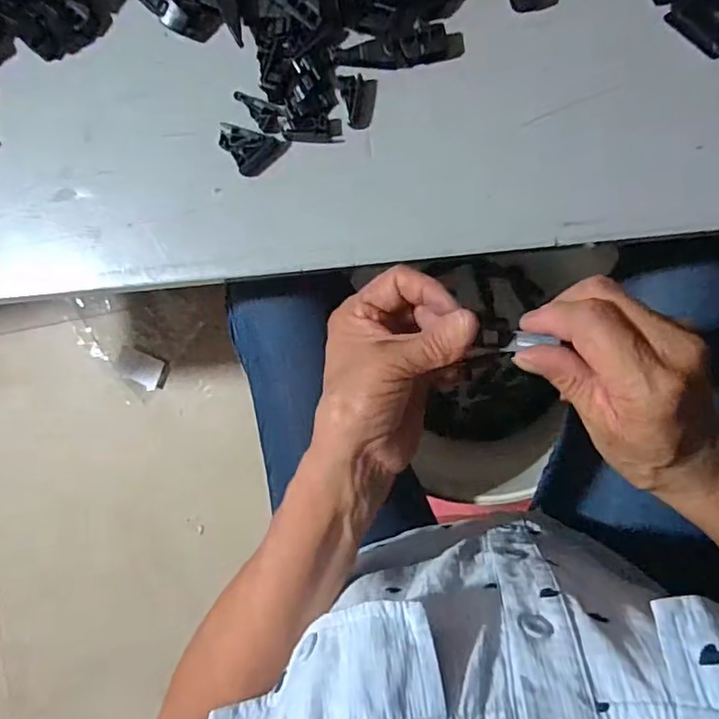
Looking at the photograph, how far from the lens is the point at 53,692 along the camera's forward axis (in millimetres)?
955

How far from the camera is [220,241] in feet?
1.181

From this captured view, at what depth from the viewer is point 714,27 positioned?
1.012 feet

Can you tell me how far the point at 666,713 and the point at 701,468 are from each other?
4.65 inches

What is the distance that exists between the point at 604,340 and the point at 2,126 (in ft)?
1.364

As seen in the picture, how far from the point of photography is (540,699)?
204 mm

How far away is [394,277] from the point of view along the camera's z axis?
0.308 metres

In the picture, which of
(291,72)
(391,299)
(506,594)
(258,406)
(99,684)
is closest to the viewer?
(506,594)

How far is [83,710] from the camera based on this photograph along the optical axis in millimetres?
948

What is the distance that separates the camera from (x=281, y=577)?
0.301 meters

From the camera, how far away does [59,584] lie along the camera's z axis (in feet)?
3.221

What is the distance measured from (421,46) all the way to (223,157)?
0.139 meters

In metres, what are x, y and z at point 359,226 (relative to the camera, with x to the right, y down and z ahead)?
(0.000, -0.083, 0.351)

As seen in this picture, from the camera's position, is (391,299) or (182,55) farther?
(182,55)

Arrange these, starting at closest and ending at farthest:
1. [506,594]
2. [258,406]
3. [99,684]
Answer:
1. [506,594]
2. [258,406]
3. [99,684]

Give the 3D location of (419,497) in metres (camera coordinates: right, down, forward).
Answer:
(0.056, 0.129, 0.524)

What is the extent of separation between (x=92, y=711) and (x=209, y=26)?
3.480ft

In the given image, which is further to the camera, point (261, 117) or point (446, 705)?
point (261, 117)

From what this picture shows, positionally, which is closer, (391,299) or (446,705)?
(446,705)

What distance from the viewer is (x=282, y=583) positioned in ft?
0.986

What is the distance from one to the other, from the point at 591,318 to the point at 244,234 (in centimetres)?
21.7

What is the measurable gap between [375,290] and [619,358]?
13.1 centimetres

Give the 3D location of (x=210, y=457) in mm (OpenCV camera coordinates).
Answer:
(-260, 172, 980)
